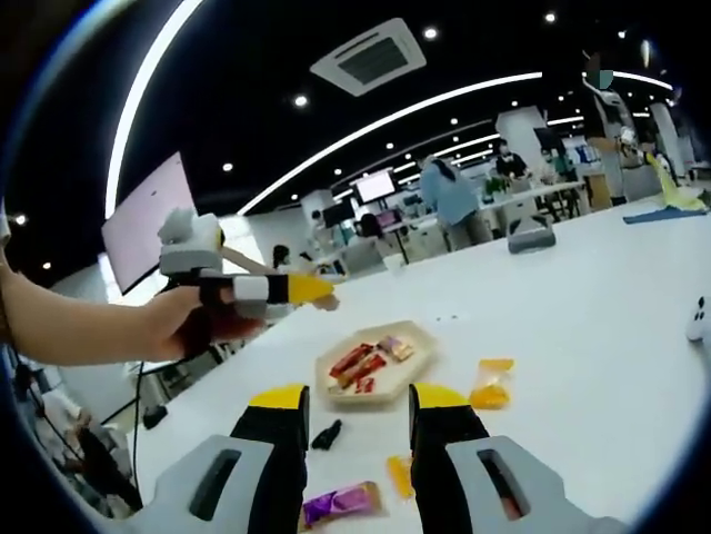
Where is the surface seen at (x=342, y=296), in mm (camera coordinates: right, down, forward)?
(-71, 86, 961)

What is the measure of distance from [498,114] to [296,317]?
232.76 inches

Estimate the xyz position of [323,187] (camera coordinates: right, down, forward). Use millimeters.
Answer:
(-864, -2097, 5284)

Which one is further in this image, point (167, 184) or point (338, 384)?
point (167, 184)

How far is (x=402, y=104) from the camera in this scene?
289.6 cm

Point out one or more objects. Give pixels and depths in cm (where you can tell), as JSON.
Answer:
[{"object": "purple wrapper", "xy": [339, 504]}, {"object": "orange packet", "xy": [490, 383], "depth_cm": 21.2}]

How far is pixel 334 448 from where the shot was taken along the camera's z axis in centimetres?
22.6

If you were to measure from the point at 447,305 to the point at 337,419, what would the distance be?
1.136ft

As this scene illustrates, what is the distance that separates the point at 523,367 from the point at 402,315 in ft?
1.11

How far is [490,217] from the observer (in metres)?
2.58

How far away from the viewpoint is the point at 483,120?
3962 mm

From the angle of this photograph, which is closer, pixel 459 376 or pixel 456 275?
pixel 459 376

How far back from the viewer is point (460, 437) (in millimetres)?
60

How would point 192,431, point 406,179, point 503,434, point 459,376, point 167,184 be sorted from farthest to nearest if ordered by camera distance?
point 406,179 → point 167,184 → point 192,431 → point 459,376 → point 503,434

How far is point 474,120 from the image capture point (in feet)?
13.18

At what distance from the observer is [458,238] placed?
6.910 ft

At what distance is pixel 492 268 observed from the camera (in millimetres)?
583

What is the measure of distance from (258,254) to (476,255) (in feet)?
16.23
